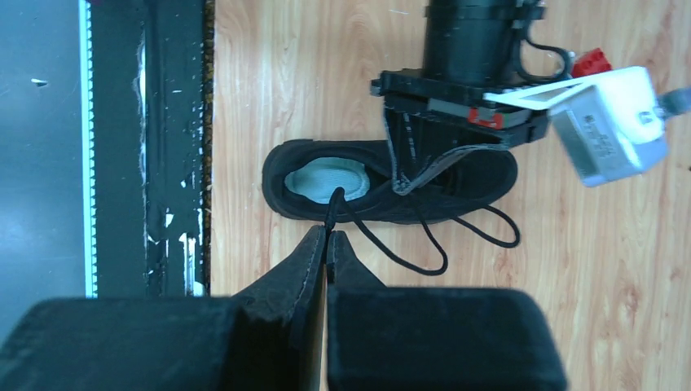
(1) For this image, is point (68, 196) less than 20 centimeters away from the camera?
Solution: no
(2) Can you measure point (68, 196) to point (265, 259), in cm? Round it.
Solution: I'd say 23 centimeters.
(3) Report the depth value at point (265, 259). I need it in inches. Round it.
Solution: Roughly 16 inches.
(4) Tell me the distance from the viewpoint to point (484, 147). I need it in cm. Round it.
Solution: Looks like 21 centimeters.
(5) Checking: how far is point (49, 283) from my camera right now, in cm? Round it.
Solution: 39 centimeters or so.
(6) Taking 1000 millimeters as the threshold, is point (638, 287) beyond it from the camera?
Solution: no
